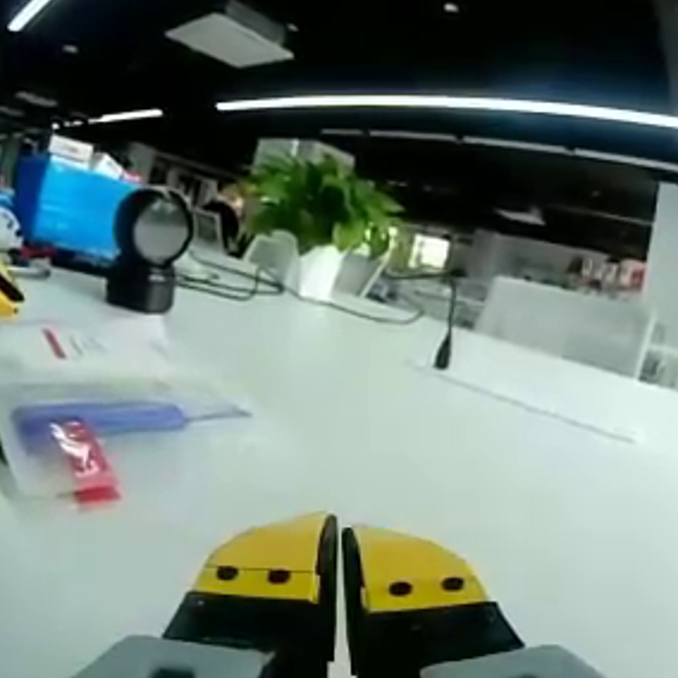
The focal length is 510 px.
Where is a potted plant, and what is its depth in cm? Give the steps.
Pixel: (335, 213)
Opposite edges: (276, 157), (350, 251)
Span in the image = sqrt((350 - 276)**2 + (251 - 157)**2) = 120 px
True span ~ 25.9 cm
Depth = focal length * true span / span in the image = 510 * 25.9 / 120 = 110.1 cm
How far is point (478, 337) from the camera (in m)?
1.02
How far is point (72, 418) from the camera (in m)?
0.19
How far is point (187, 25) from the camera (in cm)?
383.6
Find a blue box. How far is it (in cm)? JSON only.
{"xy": [63, 201], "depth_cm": 73.6}
